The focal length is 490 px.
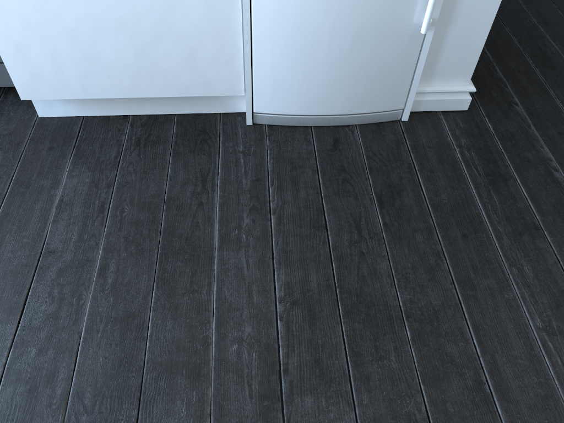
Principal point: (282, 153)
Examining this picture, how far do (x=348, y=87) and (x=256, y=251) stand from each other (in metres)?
0.66

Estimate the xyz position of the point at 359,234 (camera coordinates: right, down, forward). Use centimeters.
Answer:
(24, 25, 152)

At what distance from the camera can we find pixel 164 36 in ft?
5.08

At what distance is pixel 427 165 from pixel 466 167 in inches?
5.6

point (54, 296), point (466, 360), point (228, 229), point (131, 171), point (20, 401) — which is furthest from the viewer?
point (131, 171)

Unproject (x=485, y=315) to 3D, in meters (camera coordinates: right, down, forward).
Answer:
(0.57, 0.45, 1.35)

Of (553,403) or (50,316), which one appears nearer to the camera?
(553,403)

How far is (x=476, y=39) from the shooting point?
5.64 ft

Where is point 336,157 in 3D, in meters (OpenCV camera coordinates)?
(0.20, 0.01, 1.74)

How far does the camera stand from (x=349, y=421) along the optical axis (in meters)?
1.16

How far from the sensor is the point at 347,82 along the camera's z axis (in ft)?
5.58

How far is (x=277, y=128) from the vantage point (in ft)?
6.04

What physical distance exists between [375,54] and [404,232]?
59 centimetres

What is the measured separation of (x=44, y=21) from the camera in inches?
58.3

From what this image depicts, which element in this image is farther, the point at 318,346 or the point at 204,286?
the point at 204,286

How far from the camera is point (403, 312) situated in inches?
53.1

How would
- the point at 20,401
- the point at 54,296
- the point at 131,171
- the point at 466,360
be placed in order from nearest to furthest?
the point at 20,401 < the point at 466,360 < the point at 54,296 < the point at 131,171

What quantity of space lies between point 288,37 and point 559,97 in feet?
4.04

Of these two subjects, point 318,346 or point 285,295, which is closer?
point 318,346

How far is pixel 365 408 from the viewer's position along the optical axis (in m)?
1.18

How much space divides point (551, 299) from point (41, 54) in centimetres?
172

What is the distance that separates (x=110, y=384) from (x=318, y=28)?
45.5 inches

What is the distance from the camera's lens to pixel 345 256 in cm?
147
